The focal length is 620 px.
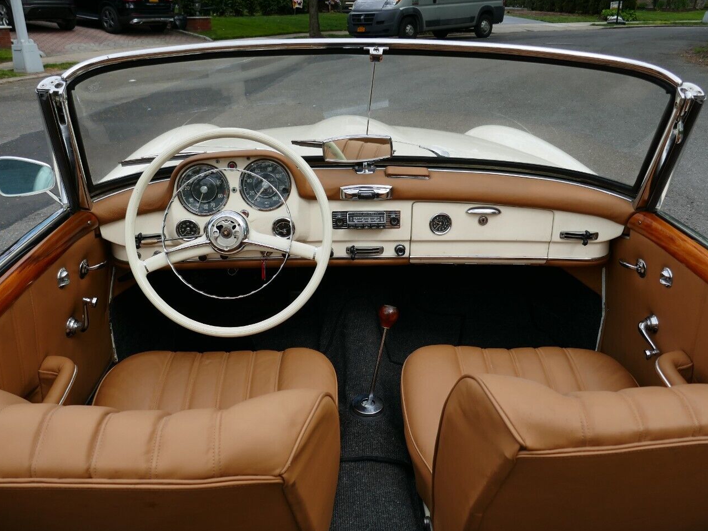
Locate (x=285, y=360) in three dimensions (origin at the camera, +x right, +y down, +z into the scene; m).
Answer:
(-0.25, 0.35, 2.27)

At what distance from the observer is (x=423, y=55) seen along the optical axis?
2.39 meters

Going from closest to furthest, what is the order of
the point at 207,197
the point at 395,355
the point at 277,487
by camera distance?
the point at 277,487
the point at 207,197
the point at 395,355

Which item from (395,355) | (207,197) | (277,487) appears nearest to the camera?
(277,487)

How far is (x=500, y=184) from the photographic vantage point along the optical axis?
2.54m

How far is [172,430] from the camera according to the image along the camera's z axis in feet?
3.41

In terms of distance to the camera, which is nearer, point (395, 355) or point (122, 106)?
point (122, 106)

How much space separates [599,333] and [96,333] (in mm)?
2153

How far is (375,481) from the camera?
227 centimetres

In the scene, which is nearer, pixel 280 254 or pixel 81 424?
pixel 81 424

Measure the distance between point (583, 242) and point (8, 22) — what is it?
1723 cm

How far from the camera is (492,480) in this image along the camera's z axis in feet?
3.60

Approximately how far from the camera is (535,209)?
2.56 meters

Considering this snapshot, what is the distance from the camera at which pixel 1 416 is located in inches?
42.2

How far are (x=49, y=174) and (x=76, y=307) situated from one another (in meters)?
0.50

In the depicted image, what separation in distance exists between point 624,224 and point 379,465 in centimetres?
136

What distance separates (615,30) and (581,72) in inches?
769

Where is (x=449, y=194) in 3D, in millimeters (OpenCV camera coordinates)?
(392, -293, 2535)

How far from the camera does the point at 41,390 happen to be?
80.6 inches

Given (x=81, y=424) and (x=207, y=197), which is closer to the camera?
(x=81, y=424)

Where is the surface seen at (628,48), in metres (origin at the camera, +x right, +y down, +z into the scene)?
(6.37, -5.04, 14.32)

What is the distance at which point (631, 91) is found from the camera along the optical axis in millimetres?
2312

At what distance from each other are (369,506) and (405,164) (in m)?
1.35
